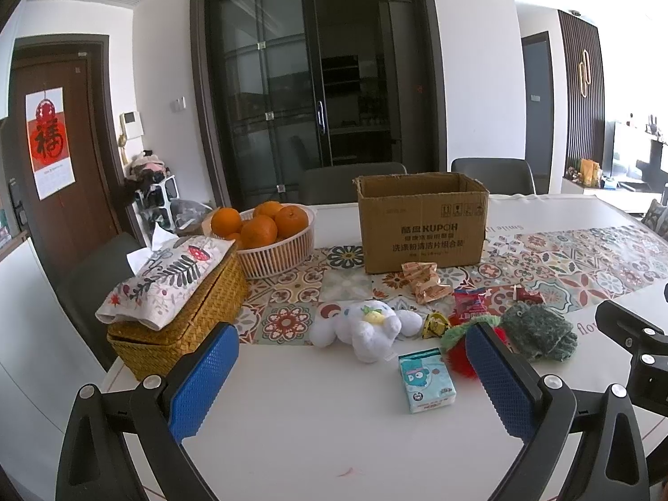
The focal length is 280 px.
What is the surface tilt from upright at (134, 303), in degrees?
53°
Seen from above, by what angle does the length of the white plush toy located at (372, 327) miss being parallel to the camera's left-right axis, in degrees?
1°
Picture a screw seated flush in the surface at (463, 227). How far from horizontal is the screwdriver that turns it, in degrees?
1°
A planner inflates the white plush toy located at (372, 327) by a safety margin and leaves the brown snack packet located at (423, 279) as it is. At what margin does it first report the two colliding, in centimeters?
5.7 centimetres
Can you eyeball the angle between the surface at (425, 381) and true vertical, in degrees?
89°
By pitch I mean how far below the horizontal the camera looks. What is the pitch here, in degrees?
29°
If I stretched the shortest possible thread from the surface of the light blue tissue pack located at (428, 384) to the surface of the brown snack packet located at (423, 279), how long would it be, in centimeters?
12.2 centimetres
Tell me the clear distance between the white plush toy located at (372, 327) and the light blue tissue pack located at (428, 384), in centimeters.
1.6 centimetres
